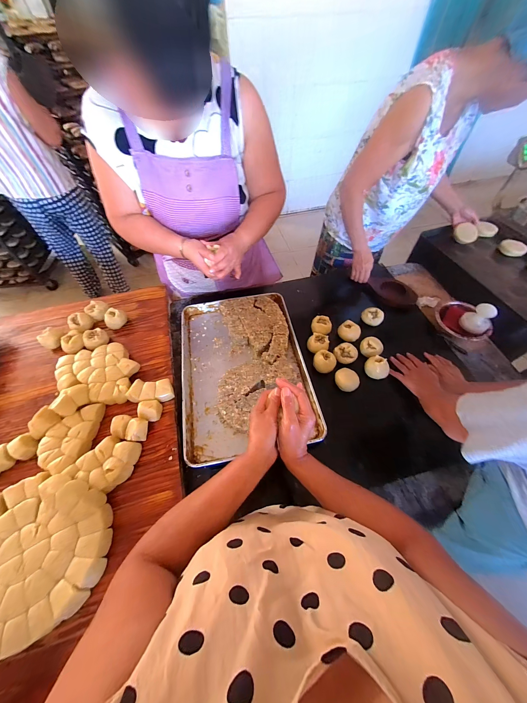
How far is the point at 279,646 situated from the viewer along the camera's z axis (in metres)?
0.196

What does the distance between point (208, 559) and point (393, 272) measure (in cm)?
125.4

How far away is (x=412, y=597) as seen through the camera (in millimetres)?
207

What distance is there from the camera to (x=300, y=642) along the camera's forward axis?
0.205 m

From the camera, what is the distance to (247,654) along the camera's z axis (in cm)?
18.6

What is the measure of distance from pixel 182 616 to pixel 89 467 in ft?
1.827

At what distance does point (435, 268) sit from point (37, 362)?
1675mm

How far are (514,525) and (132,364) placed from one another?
1.004 m

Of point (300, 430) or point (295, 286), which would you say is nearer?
point (300, 430)

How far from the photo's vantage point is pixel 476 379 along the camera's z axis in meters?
0.852

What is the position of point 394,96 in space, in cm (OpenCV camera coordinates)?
(39.1, -75.7, 72.1)

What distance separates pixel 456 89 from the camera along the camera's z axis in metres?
0.717

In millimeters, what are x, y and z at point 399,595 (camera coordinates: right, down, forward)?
(118, 212, 211)

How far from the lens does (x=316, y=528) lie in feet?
1.033

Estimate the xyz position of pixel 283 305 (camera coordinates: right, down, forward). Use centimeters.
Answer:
(8.0, -18.9, 99.6)

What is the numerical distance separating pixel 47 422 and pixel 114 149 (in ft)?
2.416

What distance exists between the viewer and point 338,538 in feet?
0.944

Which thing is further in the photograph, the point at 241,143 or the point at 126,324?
the point at 126,324

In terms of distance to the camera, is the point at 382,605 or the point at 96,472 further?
the point at 96,472

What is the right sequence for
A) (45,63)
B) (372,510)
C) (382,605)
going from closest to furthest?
1. (382,605)
2. (372,510)
3. (45,63)

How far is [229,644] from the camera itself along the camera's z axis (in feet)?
0.630

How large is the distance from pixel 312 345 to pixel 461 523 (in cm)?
59.6

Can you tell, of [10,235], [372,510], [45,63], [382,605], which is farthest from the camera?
[10,235]
